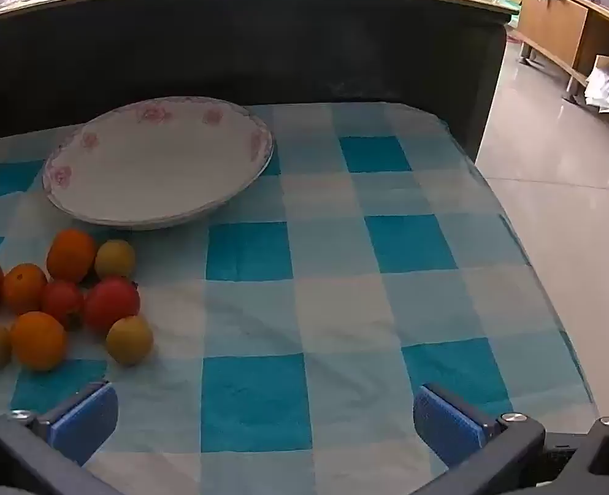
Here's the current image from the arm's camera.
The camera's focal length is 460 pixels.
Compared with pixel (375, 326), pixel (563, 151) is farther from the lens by 33.7 inches.
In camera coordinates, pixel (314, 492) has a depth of 7.4 inches.
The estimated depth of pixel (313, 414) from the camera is 8.6 inches.
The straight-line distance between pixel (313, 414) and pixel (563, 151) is 47.6 inches.
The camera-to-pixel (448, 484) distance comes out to 2.5 inches.
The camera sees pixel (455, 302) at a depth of 10.8 inches.
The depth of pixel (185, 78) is 15.9 inches.
